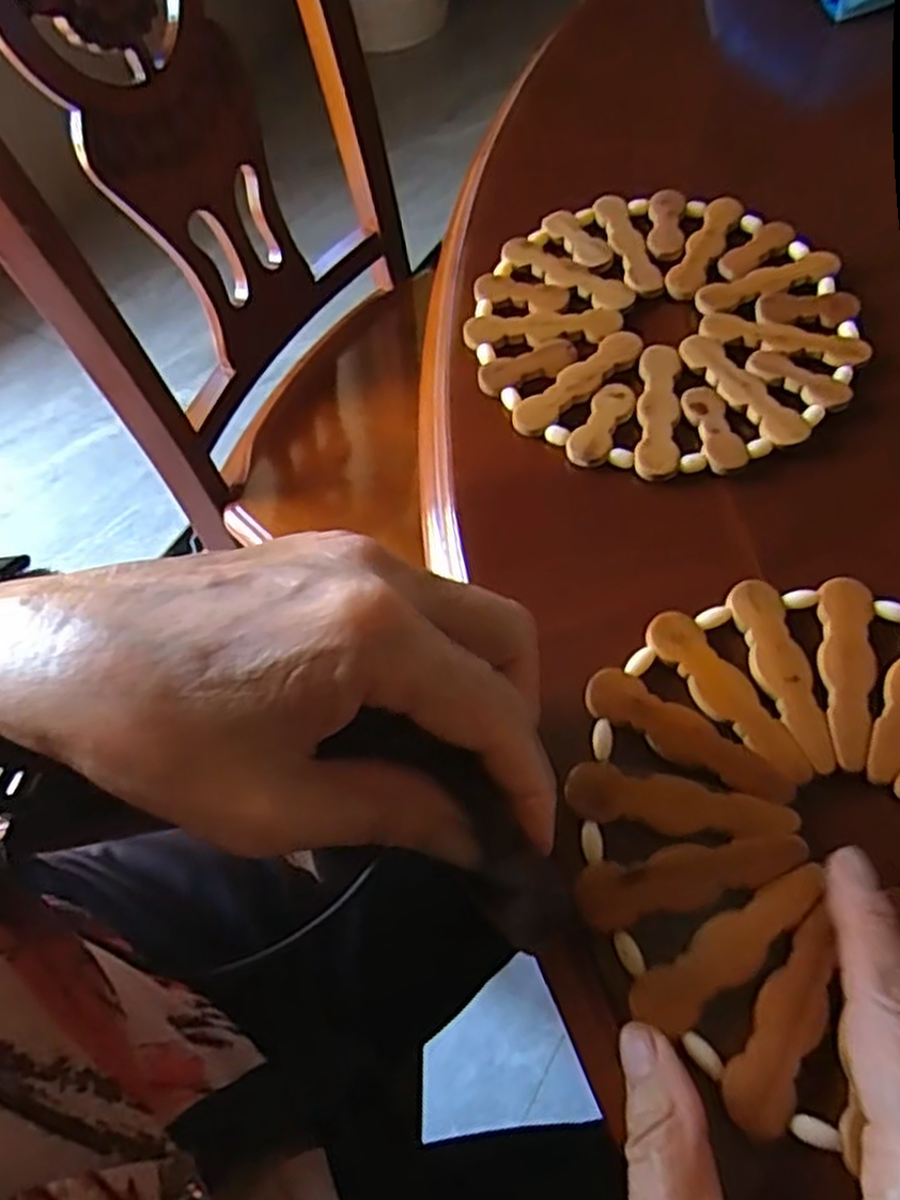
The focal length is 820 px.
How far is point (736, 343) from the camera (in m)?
0.350
